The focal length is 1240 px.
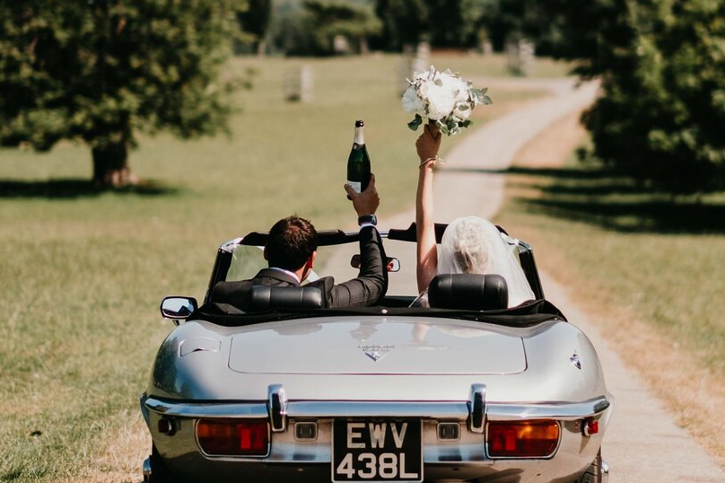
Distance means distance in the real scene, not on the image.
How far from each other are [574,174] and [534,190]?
8.67 metres

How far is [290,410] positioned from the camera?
4497mm

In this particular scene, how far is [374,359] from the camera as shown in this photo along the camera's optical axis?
4.68 m

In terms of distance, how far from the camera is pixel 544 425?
4595mm

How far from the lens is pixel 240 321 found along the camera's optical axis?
5178mm

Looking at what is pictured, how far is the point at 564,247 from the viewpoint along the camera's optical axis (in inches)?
865

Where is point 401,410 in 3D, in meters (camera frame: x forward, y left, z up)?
(4.46, -0.14, -0.61)

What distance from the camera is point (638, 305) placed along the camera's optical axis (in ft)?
46.9

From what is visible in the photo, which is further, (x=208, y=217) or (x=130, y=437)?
(x=208, y=217)

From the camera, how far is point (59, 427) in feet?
25.2

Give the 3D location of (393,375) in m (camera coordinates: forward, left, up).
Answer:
(4.59, -0.11, -0.49)

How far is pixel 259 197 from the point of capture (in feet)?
107

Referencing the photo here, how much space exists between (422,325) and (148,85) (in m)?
27.6

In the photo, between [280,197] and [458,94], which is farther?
[280,197]

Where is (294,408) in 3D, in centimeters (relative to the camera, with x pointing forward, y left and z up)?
(450, 24, -60)

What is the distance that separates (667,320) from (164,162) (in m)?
33.4

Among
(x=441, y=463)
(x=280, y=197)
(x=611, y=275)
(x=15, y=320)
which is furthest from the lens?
(x=280, y=197)

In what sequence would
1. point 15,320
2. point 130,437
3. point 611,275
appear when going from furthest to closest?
point 611,275
point 15,320
point 130,437

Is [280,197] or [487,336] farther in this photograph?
[280,197]

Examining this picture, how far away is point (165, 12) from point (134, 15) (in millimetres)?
793

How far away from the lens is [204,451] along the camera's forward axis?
4.61 m

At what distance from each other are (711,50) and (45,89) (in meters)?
16.3

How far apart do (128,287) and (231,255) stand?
346 inches
